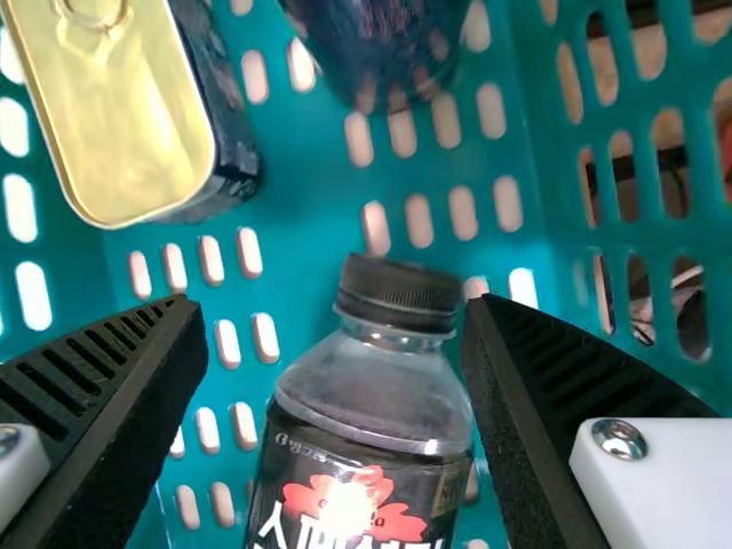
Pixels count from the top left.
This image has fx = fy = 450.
The camera sees the metal tin at 120,116 at a depth of 14.1 cm.
The 3D distance between the metal tin at 120,116 and the glossy plastic bottle at 372,395 comes to 11.8 cm.
The glossy plastic bottle at 372,395 lies at roughly 12.9 cm from the camera.
From where the picture was taken, the spot at pixel 187,379 is about 10.7 cm away.
The camera sees the coffee bottle at 360,435 at a depth of 12.2 cm.
Relative to the camera, the spot at pixel 58,303 sits at a depth of 17.7 cm.
Looking through the camera, the spot at pixel 708,506 is about 5.5 cm away.
Measured from the camera, the spot at pixel 101,33 is 14.0 cm away.
